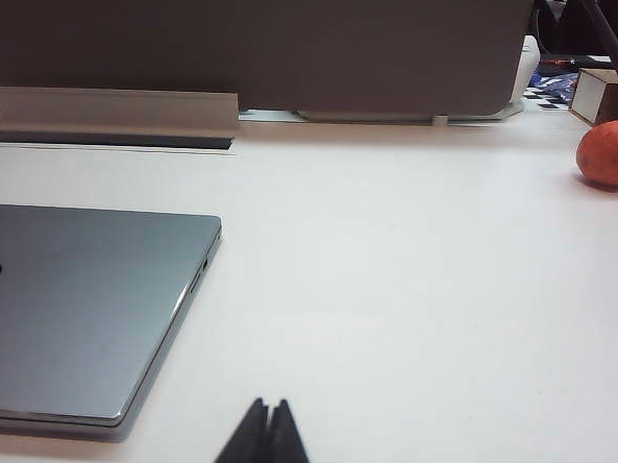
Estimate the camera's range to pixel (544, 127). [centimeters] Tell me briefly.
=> Roughly 76.8 cm from the viewpoint.
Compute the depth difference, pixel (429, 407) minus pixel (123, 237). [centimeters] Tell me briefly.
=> Estimated -12.8 cm.
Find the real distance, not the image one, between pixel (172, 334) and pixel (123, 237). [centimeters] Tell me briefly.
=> About 12.7 cm apart.
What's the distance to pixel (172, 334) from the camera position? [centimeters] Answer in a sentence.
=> It's roughly 32.5 cm from the lens.
